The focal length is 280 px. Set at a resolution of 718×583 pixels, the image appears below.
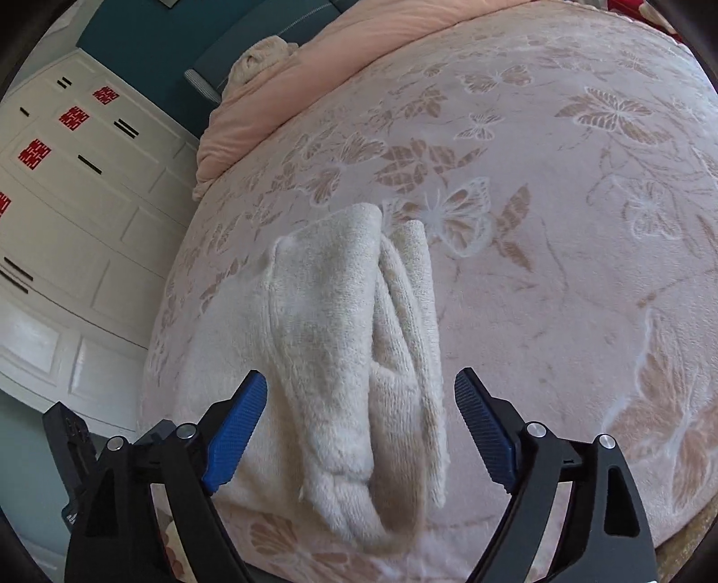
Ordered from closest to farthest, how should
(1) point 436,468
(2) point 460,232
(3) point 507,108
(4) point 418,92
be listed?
(1) point 436,468 < (2) point 460,232 < (3) point 507,108 < (4) point 418,92

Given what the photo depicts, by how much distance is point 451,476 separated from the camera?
0.14 m

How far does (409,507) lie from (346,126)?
54.9 centimetres

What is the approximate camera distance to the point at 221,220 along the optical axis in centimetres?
58.8

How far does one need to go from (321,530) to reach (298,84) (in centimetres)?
98.3

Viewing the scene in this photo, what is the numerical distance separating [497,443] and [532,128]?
301 millimetres

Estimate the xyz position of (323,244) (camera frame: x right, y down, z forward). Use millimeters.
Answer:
(-24, -38, 178)

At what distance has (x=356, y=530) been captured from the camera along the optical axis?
0.10m

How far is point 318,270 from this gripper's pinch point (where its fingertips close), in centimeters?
7.2

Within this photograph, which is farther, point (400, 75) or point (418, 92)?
point (400, 75)

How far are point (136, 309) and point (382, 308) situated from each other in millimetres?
1386

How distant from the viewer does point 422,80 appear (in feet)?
1.27

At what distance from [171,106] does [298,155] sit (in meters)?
1.90

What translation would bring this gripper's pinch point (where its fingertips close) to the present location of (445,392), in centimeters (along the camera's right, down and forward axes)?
(5.3, 2.0, 3.4)

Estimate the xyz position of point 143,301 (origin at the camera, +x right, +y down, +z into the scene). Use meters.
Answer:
(-1.062, -0.006, 1.064)

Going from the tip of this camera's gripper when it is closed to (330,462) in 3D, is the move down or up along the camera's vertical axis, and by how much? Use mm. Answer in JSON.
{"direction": "down", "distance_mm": 34}

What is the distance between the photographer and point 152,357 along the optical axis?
503 mm

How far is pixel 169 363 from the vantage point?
16.92 inches

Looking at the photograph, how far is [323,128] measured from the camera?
0.51 metres

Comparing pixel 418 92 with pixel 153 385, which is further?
pixel 153 385

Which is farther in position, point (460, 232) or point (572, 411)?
point (460, 232)

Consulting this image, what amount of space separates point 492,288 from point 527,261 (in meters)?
0.03

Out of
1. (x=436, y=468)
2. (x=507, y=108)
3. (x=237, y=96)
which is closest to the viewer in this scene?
(x=436, y=468)

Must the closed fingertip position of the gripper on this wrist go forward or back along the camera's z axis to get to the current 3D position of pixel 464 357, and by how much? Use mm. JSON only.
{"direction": "forward", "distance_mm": 38}

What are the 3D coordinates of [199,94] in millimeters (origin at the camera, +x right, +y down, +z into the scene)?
(-1119, -1448, 1286)

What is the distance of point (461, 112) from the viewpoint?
0.28m

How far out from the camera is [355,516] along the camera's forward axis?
0.10 m
